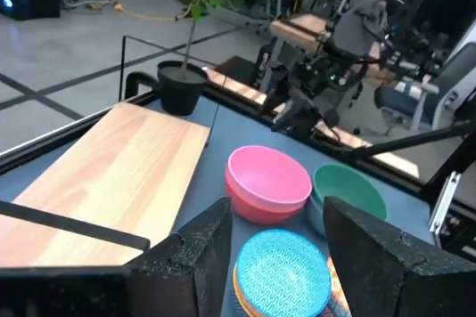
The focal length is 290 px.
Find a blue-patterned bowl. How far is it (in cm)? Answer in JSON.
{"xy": [283, 277], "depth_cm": 36.5}
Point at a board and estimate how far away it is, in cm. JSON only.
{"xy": [113, 184], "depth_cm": 43.4}
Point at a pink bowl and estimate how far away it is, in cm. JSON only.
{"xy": [258, 215], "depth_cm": 47.6}
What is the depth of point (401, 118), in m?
3.30
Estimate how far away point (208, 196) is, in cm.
53.8
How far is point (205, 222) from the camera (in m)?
0.08
